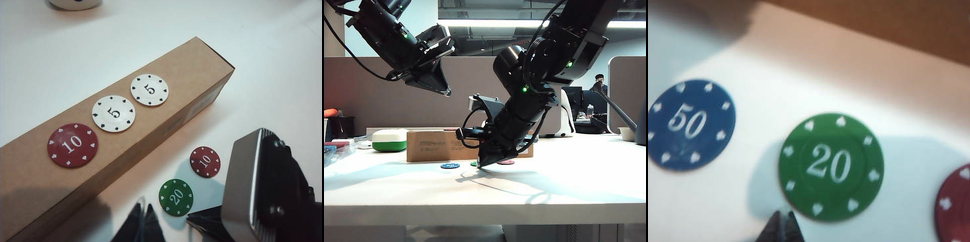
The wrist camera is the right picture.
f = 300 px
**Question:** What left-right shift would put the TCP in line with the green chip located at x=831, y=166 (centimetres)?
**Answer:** right 1.6 cm

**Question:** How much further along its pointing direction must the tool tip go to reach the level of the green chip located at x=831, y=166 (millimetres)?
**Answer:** about 18 mm

